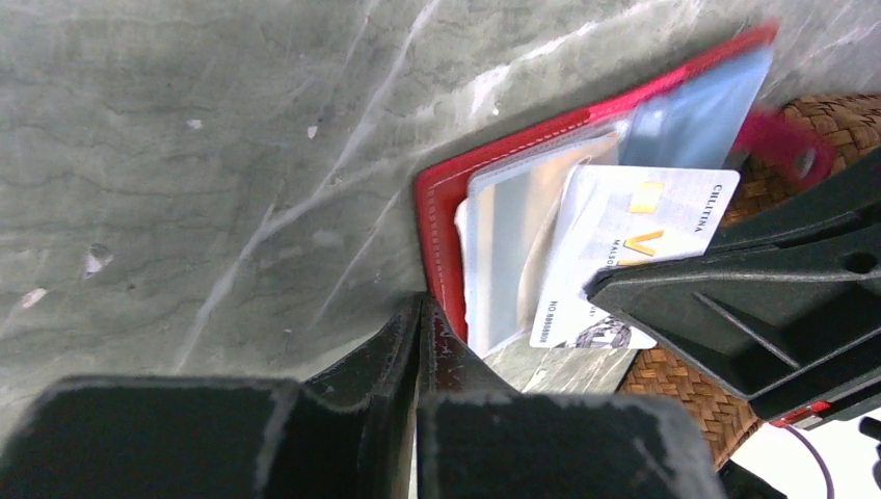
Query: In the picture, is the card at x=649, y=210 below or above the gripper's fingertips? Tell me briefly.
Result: In the picture, the card at x=649, y=210 is above the gripper's fingertips.
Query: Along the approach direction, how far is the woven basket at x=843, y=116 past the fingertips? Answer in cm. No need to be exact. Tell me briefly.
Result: I'd say 11 centimeters.
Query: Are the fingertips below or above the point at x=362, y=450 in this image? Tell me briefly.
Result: In the image, the fingertips are above the point at x=362, y=450.
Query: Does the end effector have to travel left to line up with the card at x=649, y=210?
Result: no
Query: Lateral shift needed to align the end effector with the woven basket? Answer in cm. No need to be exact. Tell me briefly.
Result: 20 centimeters right, more or less.
